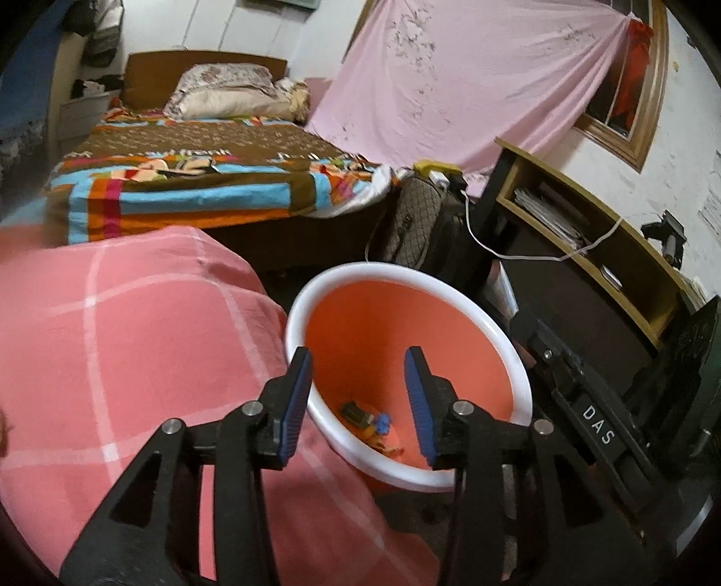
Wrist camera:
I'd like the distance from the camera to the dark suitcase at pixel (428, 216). Seen from the camera, the dark suitcase at pixel (428, 216) lies at a depth of 74.7 centimeters.
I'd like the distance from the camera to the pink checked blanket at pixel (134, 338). Seen from the camera, the pink checked blanket at pixel (134, 338) lies at a depth of 12.2 centimeters.
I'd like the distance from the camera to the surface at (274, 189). Seen from the camera, the surface at (274, 189) lies at a depth of 58.6 centimeters.
